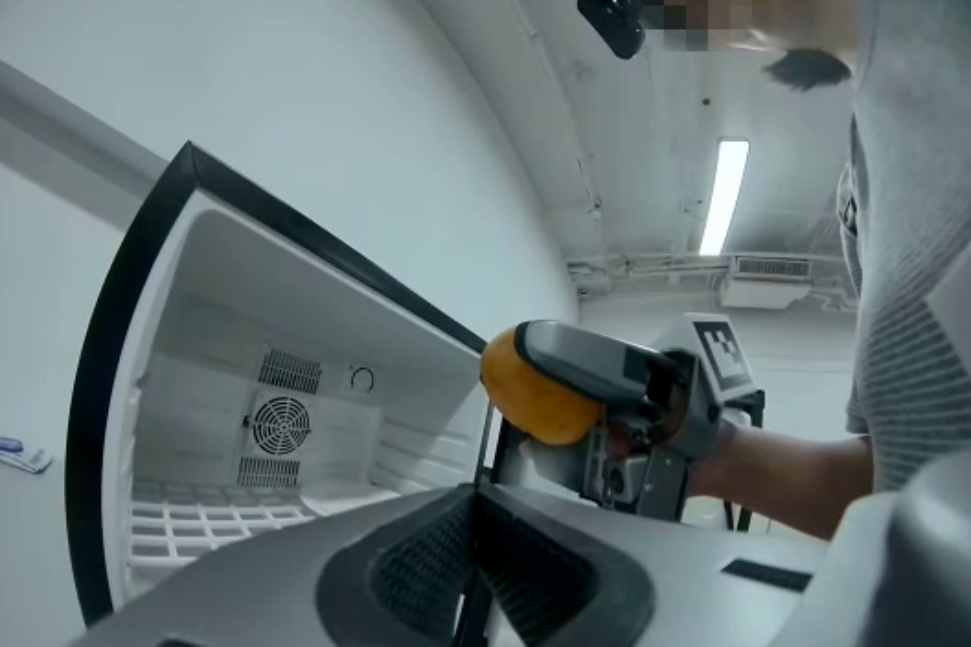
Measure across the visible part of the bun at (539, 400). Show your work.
Real size ≈ 8.5 cm
Edges: (484, 351), (581, 438)
Size in pixels = √((581 - 484)² + (438 - 351)²) = 130 px
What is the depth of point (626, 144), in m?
1.608
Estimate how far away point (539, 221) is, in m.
2.200
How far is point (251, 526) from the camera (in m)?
0.194
